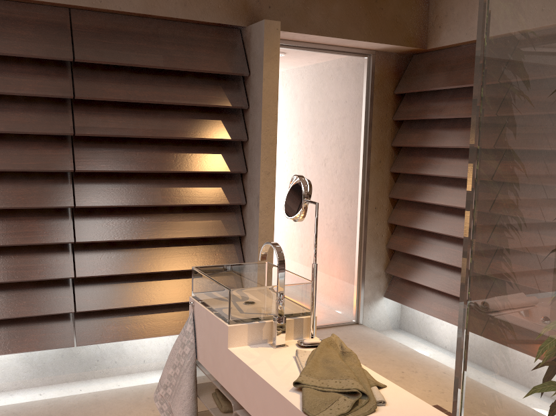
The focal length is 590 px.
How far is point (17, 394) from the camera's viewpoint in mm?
3185

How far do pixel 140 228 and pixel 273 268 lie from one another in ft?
3.70

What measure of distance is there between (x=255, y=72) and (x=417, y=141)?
1.35 meters

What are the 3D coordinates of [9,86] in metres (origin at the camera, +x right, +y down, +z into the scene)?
(-1.33, -0.60, 2.93)

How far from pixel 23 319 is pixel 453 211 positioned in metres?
2.68

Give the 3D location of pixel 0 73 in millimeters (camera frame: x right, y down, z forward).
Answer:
(-1376, -668, 2938)

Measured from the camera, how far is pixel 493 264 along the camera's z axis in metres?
0.97

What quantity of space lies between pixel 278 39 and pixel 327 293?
1878 millimetres

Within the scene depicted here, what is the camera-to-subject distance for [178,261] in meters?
3.42

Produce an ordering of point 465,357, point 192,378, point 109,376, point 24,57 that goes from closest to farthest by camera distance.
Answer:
point 465,357
point 192,378
point 24,57
point 109,376

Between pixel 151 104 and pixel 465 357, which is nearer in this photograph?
pixel 465 357

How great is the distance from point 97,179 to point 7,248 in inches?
22.8

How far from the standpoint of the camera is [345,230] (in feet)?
14.2

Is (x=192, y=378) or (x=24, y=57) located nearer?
(x=192, y=378)

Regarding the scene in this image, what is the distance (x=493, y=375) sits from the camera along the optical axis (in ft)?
3.19

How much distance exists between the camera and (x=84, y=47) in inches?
121

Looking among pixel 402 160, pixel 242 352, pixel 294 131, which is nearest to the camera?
pixel 242 352

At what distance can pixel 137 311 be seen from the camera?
3.40 m

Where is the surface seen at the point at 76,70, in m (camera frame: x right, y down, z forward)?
(-1.06, -0.73, 3.12)

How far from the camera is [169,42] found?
10.9ft

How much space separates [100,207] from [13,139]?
563mm

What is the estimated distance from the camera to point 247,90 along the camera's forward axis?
3517 millimetres

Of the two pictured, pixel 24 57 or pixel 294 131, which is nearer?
pixel 24 57
